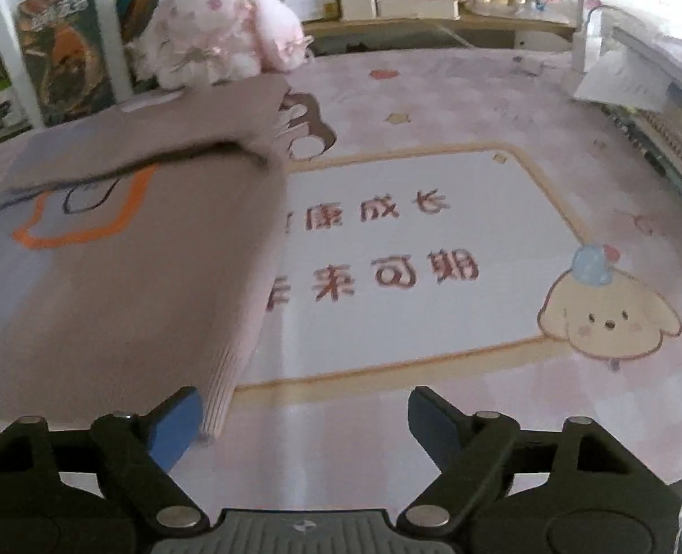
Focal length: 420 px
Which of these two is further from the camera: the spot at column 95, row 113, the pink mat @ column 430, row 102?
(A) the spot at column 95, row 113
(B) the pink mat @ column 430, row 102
(A) the spot at column 95, row 113
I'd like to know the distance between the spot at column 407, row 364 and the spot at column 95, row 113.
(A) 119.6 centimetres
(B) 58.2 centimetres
(B) 58.2 centimetres
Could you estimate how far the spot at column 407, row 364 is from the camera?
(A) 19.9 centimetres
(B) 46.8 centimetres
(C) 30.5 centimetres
(A) 19.9 centimetres
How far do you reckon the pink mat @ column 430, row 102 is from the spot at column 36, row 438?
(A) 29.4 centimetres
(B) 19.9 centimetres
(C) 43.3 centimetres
(C) 43.3 centimetres
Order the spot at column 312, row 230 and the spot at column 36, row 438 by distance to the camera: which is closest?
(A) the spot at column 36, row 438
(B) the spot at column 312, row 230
(A) the spot at column 36, row 438
